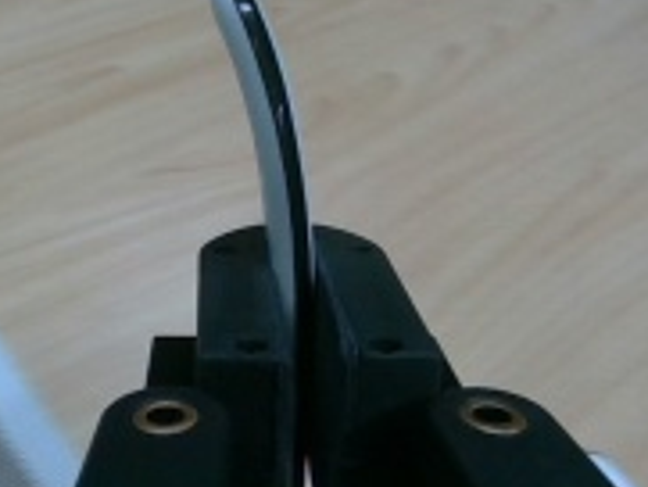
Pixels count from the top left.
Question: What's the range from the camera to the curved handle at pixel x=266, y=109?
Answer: 9.6 cm.

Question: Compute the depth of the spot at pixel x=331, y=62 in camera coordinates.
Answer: 37.1 cm.

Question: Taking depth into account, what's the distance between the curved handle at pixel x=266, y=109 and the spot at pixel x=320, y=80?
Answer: 27.2 cm.

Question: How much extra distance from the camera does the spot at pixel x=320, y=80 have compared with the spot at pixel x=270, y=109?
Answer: 26.6 cm.

